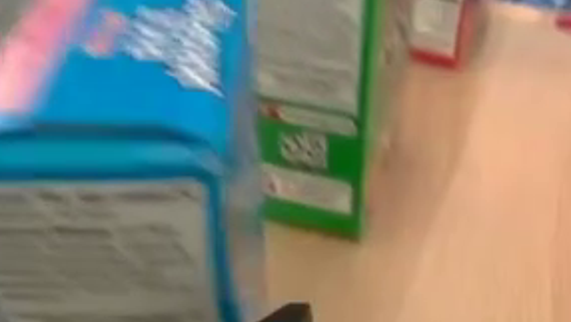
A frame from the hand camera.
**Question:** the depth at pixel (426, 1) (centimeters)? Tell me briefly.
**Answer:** Roughly 35.1 cm.

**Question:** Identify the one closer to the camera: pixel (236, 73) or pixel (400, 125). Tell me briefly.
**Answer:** I'd say pixel (236, 73).

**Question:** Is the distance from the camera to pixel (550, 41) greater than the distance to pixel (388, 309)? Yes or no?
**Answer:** yes

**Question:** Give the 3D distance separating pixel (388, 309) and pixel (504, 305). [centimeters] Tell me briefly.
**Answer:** About 4.3 cm.

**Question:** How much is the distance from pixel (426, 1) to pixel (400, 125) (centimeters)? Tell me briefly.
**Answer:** Roughly 7.7 cm in a straight line.

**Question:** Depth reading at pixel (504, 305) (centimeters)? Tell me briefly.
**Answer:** Around 22.7 cm.

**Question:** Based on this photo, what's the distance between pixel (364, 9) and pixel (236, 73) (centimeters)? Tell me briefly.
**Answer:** About 9.4 cm, straight-line.

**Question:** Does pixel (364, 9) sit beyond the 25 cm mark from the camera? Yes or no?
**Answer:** no

